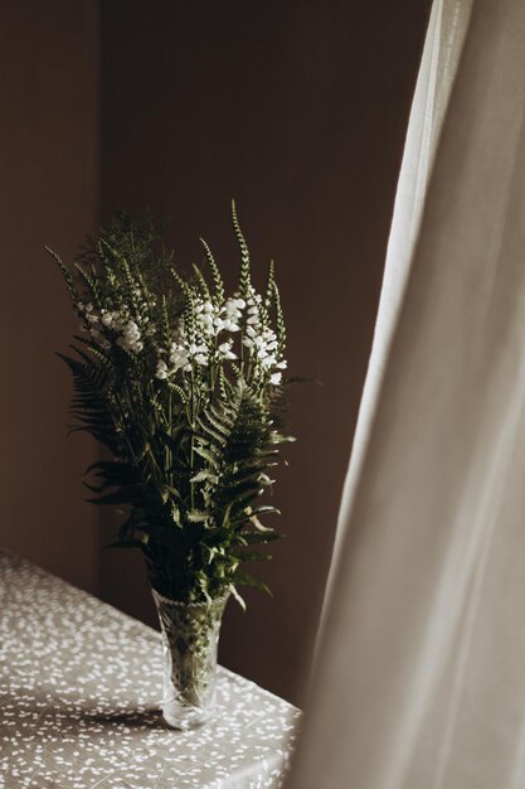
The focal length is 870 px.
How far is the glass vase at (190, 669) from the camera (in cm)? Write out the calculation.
Opposite edges: (190, 603), (186, 730)
Actual size ≈ 18.7 cm
Size in pixels = √((190 − 186)² + (730 − 603)²) = 127 px
Distance from the camera = focal length × actual size / size in pixels = 870 × 18.7 / 127 = 128.1 cm
